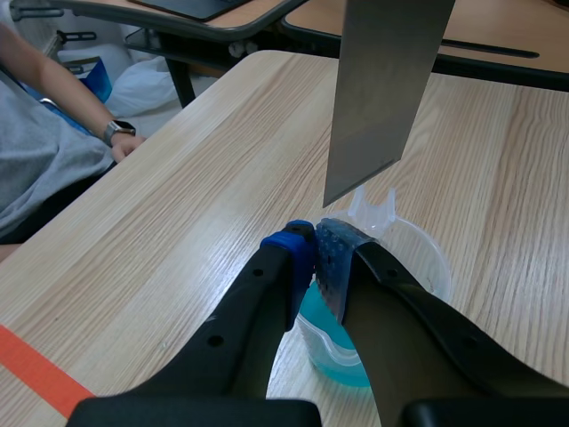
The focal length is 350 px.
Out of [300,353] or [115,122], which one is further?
[115,122]

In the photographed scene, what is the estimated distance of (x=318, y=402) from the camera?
231 mm

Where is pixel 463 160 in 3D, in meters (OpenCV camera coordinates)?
(0.188, -0.064, 0.369)

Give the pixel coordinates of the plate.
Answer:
(387,89)

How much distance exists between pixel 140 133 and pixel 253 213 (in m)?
1.732

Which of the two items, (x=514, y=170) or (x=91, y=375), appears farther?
(x=514, y=170)

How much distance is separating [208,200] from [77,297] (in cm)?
14.8

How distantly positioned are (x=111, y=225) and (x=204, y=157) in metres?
0.128

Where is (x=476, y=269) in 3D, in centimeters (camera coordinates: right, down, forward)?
(15.6, 4.0, 28.4)

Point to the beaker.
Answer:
(427,268)

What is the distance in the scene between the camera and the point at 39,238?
0.353 meters

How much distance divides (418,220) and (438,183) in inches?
2.18

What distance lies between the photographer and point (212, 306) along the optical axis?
28.5 cm

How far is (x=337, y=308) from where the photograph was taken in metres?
0.107

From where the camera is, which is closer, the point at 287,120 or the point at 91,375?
the point at 91,375

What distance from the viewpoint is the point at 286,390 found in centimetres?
23.8

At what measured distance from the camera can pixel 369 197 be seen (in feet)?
1.136

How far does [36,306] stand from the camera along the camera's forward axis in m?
0.301

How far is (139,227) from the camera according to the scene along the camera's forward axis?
1.149 ft
